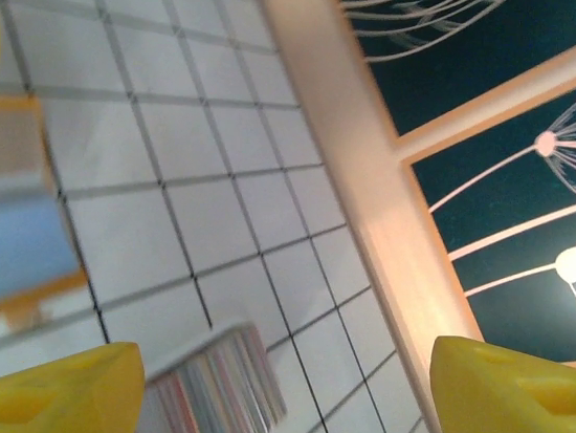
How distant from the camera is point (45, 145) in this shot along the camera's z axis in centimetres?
34.3

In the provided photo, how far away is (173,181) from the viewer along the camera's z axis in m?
0.427

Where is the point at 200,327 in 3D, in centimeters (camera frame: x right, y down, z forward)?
(-8.3, 10.6, 39.3)

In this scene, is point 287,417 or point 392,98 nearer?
point 287,417

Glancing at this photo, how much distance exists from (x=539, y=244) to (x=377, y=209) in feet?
0.719

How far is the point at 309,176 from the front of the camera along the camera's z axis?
610 mm

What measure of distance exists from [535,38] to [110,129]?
1.625 ft

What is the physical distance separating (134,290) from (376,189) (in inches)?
15.97

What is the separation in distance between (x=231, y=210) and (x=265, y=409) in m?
0.217

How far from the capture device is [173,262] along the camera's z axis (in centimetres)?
39.5

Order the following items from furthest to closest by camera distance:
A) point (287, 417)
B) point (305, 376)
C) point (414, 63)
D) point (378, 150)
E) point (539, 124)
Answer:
point (378, 150) > point (414, 63) > point (539, 124) > point (305, 376) > point (287, 417)

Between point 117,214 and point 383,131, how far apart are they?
40.9cm

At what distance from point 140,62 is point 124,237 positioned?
208mm

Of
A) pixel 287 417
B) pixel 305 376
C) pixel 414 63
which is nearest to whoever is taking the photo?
pixel 287 417

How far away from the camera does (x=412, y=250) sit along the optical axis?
62.2 centimetres

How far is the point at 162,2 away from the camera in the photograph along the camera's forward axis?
509mm

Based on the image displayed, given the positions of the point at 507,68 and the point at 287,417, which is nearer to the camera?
the point at 287,417

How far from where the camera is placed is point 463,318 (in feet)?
1.950

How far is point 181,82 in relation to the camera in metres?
0.485

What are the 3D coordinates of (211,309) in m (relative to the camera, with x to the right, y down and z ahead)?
(-0.076, 0.092, 0.408)

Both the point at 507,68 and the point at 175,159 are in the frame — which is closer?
the point at 175,159

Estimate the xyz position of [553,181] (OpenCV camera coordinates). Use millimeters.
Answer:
(322, -42, 507)

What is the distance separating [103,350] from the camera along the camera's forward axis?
0.084 m
